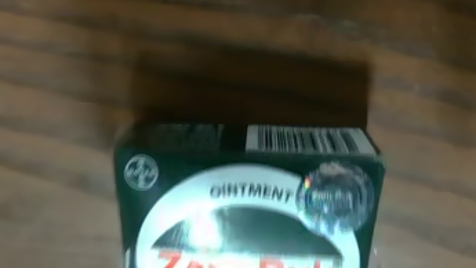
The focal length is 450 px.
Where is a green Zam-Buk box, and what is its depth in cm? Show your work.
Location: (249, 198)
Edge pixels: (123, 238), (370, 246)
Apparent size = √((370 − 123)² + (246 − 238)²) = 247 px
Physical size ≈ 6.0 cm
Depth = focal length × physical size / apparent size = 450 × 6.0 / 247 = 10.9 cm
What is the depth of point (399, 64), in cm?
11.6
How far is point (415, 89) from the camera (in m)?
0.12
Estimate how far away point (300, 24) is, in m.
0.11
